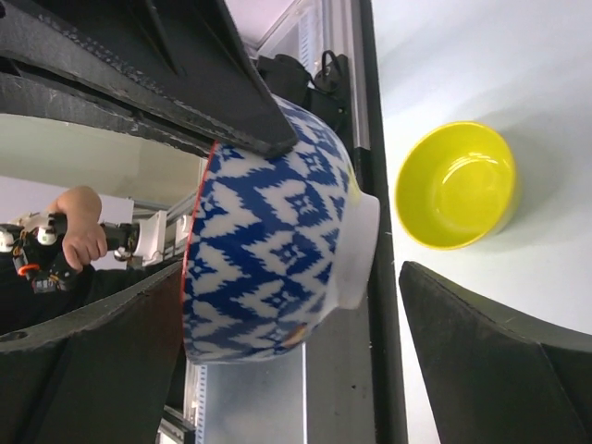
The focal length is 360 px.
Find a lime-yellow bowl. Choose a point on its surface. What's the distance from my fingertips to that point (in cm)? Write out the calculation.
Where the fingertips would meet: pixel (295, 262), depth: about 14.9 cm
Lime-yellow bowl: pixel (457, 194), depth: about 34.7 cm
Forward = object depth - fingertip depth = 34.7 - 14.9 = 19.8 cm
Right of the fingertips: about 15.5 cm
Down from the fingertips: about -4.2 cm
Total distance = sqrt(forward^2 + right^2 + down^2) = sqrt(19.8^2 + 15.5^2 + (-4.2)^2) = 25.5 cm
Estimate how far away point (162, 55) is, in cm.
10.4
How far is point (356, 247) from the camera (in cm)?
12.3
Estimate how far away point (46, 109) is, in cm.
10.9
